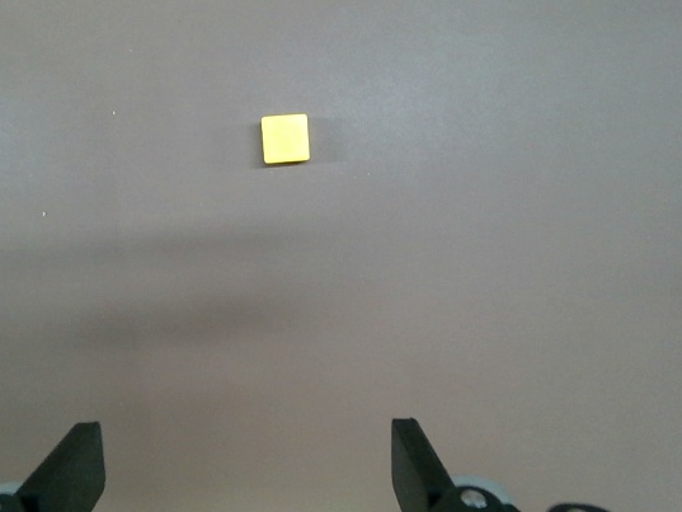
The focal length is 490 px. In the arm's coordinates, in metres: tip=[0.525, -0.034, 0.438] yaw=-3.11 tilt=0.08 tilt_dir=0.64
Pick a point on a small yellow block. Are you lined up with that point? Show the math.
Small yellow block: pixel (286, 145)
Where the gripper would land: (292, 239)
Error right in the image ≈ -0.004 m
Error up in the image ≈ 0.111 m
Image right, in the arm's axes = (cos(yaw), sin(yaw)) = (cos(-3.11), sin(-3.11)) = (-1.000, -0.032)
Image up, in the arm's axes = (-sin(yaw), cos(yaw)) = (0.032, -1.000)
Move = error right × image right + error up × image up = -0.004 × (-1.000, -0.032) + 0.111 × (0.032, -1.000) = (0.008, -0.111) m
Target = tip + move = (0.525, -0.034) + (0.008, -0.111) = (0.533, -0.145) m
Length of the move = √(0.008² + (-0.111)²) = 0.111 m
Lined up (within 0.02 m)? 0.111 ≥ 0.02, so no
